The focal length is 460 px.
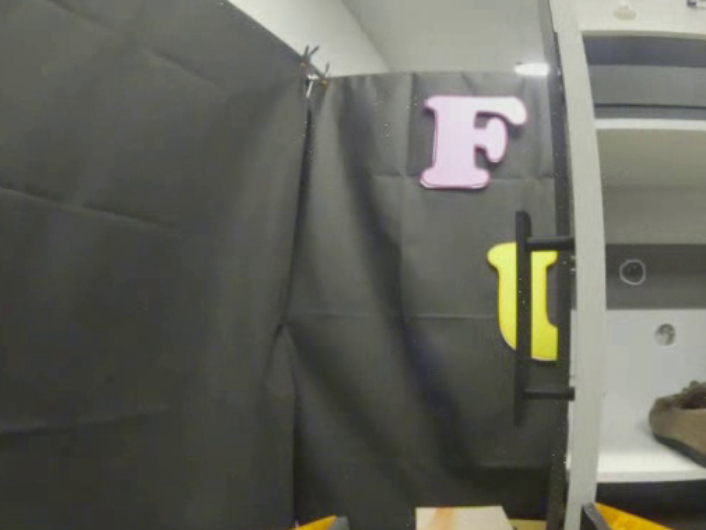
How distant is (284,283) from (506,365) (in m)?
0.674

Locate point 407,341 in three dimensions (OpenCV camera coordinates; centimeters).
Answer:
(14.5, 23.8, 119.1)

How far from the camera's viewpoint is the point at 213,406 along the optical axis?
978 mm

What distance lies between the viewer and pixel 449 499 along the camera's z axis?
1.093m

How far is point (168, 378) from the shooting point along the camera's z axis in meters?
0.878

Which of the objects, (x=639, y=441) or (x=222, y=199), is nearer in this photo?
(x=639, y=441)

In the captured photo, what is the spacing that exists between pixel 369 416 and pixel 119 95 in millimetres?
1107

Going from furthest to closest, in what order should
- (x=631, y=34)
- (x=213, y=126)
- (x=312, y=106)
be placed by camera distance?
(x=312, y=106), (x=213, y=126), (x=631, y=34)

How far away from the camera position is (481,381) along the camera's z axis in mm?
1111

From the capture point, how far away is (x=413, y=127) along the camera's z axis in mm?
1284

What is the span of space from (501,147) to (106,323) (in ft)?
3.692

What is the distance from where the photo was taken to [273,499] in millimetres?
1103

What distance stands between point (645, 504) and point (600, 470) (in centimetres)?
29.2

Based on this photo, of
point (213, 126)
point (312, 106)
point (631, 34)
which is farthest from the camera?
point (312, 106)

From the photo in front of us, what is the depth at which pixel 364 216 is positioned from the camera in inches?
50.29

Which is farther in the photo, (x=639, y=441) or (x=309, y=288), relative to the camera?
(x=309, y=288)

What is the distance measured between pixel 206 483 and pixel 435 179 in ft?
3.666

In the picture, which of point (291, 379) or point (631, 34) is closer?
point (631, 34)

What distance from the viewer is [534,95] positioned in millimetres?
1207

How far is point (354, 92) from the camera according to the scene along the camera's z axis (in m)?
1.362

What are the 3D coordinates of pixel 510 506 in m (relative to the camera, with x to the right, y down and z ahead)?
(0.412, 0.781, 1.031)

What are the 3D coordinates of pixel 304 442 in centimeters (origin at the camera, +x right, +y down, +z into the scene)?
(-17.1, 60.0, 125.3)

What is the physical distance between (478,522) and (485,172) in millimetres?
1049
